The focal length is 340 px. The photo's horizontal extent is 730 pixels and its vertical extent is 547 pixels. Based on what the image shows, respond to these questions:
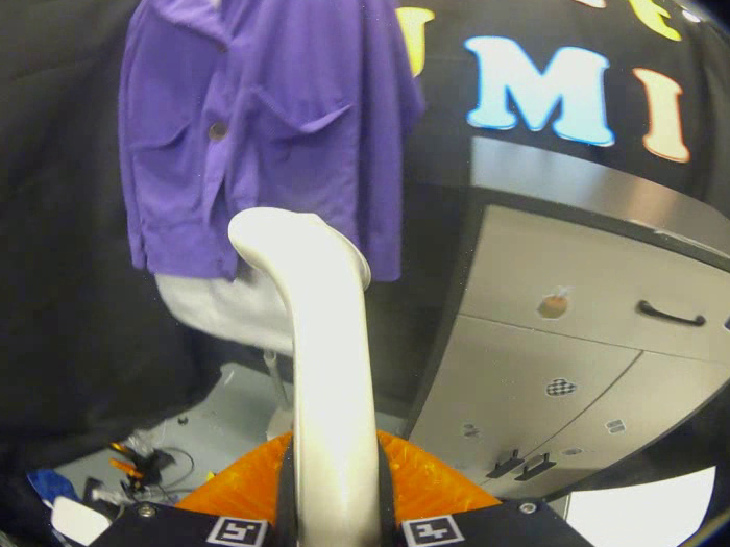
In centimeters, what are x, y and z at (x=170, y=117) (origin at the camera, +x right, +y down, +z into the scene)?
(-22.0, -21.5, 31.3)

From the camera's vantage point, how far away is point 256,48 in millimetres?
252

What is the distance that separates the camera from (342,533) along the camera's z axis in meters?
0.077

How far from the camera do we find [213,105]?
283 millimetres

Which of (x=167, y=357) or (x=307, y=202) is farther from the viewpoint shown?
(x=167, y=357)

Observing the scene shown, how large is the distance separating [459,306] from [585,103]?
70.0 cm

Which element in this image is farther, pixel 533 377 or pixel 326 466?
pixel 533 377

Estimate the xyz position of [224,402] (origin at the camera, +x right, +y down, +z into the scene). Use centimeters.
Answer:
(-56.4, 60.1, 121.3)

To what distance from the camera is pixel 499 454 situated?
1.636 ft

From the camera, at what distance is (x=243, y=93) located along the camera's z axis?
27.2 cm

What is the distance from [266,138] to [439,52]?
608 mm

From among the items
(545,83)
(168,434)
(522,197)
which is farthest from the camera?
(168,434)

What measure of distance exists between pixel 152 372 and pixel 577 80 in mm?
1653

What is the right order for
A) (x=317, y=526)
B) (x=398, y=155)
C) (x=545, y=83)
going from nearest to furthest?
(x=317, y=526) < (x=398, y=155) < (x=545, y=83)

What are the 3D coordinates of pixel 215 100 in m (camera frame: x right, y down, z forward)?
(-0.145, -0.204, 0.280)

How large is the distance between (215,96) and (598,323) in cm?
47.4

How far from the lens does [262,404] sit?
3.995 feet

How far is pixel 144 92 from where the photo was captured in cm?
30.0

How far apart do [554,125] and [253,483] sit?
2.844ft

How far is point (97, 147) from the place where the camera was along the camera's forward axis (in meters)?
0.663

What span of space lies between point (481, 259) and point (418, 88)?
0.749ft

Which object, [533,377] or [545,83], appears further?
[545,83]

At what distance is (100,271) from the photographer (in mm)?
778
